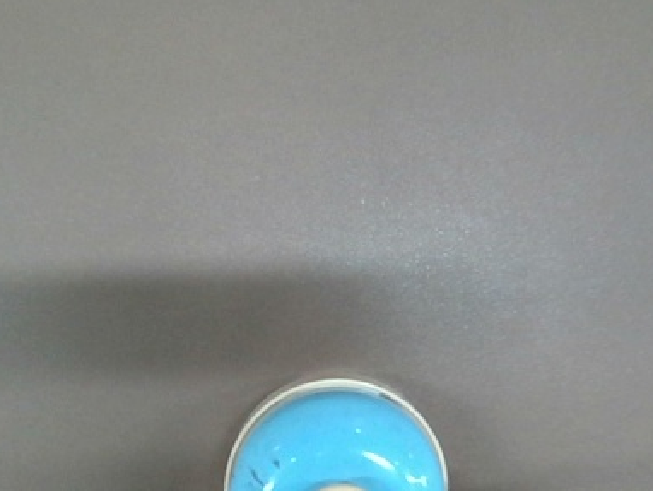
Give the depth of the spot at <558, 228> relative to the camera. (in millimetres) About 199 mm.
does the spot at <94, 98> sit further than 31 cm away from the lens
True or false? false
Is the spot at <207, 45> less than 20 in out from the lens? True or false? true
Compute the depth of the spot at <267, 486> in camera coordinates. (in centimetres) 16.2 cm or so.
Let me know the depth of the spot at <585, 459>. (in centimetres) 19.4 cm or so.
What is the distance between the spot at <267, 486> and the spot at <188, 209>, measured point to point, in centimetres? The distance is about 8.4 cm.
